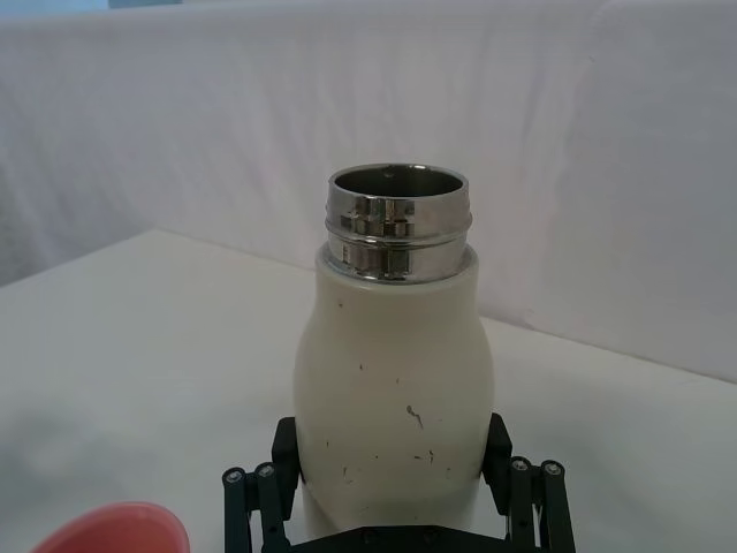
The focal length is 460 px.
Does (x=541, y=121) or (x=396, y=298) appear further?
(x=541, y=121)

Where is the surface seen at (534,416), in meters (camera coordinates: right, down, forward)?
(0.126, 0.103, 0.351)

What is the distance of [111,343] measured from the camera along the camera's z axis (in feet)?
1.479

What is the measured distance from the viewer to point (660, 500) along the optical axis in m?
0.283

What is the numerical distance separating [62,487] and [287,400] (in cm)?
16.1

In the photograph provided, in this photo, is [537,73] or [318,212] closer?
[537,73]

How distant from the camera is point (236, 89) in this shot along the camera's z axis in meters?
0.510

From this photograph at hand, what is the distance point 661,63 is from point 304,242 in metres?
0.393

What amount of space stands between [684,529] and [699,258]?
0.649 feet

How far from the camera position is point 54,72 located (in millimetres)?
661

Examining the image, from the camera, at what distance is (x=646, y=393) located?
37.0cm

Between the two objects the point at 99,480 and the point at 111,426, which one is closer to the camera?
the point at 99,480

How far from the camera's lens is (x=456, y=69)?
1.251 feet

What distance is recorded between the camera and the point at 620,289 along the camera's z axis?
1.285 ft

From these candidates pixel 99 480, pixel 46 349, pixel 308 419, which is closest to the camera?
pixel 308 419

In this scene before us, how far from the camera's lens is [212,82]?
0.522 meters

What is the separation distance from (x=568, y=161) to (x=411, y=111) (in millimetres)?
146

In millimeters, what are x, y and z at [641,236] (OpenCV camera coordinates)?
(218, -38, 364)

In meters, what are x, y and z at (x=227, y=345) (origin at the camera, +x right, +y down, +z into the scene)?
(-0.142, 0.060, 0.446)

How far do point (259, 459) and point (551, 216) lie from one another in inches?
12.10

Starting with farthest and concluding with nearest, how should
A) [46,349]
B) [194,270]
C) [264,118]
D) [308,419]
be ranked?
1. [194,270]
2. [264,118]
3. [46,349]
4. [308,419]

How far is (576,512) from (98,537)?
0.261m

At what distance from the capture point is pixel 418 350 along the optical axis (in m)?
0.124
